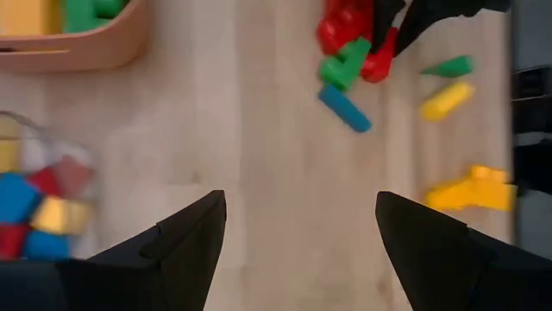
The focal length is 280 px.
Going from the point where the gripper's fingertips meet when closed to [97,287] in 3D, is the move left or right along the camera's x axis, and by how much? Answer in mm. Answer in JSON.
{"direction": "left", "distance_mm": 36}

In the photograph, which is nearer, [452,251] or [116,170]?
[452,251]

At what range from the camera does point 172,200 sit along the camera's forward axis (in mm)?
296

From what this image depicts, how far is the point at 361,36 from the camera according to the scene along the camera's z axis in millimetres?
326

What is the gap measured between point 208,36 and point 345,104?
17.3 cm

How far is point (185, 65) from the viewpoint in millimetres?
301

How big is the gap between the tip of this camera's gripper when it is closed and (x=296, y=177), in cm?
22.7

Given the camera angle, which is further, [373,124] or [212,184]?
[373,124]

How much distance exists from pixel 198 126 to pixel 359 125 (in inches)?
7.40

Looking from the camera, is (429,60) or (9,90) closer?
(9,90)

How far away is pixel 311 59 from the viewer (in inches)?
13.54

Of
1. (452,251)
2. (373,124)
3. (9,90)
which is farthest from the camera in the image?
(373,124)

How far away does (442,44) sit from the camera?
0.41 m

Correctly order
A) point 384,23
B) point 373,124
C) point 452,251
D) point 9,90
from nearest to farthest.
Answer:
1. point 452,251
2. point 9,90
3. point 384,23
4. point 373,124

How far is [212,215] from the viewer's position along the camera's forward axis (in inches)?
3.37

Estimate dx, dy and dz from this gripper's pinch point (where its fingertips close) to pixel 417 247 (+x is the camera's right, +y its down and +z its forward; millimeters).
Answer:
(31, 7, -28)

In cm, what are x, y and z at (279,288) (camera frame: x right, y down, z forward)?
(0.1, 15.3, 32.9)

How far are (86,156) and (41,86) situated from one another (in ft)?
0.25

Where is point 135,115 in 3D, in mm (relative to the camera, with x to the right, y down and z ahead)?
(-147, -44, 286)

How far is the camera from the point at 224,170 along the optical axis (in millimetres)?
312

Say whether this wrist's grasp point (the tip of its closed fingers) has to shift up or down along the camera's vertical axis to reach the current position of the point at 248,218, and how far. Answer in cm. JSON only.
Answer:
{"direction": "down", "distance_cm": 4.9}

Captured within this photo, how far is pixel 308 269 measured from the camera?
340 millimetres

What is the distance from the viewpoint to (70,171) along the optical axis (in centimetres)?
26.8

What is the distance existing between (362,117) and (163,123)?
226 mm

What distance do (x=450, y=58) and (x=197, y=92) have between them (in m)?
0.37

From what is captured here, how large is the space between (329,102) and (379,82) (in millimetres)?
92

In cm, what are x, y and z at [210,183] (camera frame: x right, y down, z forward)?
(-7.5, 2.8, 30.7)
